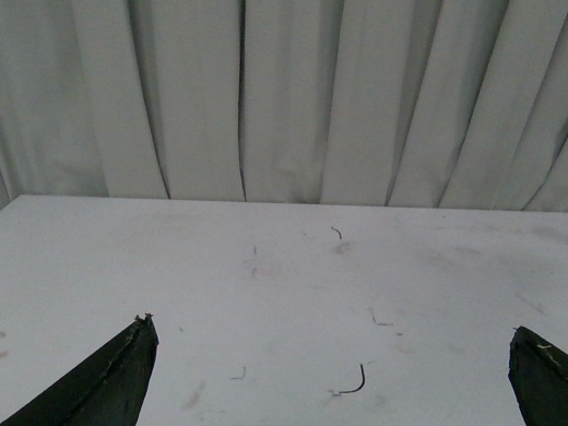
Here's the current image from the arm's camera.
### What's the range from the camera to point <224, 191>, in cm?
Looking through the camera, point <224, 191> is about 69.3 centimetres away.

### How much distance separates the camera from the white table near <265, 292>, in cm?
In camera coordinates, the white table near <265, 292> has a depth of 51.2 centimetres.

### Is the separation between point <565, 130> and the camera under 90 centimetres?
yes

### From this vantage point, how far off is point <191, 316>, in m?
Looking through the camera, point <191, 316> is about 0.473 metres away.

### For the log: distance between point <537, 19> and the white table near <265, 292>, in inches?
The real-world distance between point <537, 19> and the white table near <265, 292> is approximately 18.1 inches.

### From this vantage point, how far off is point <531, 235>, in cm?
Point <531, 235> has a depth from the camera of 64.2 centimetres.

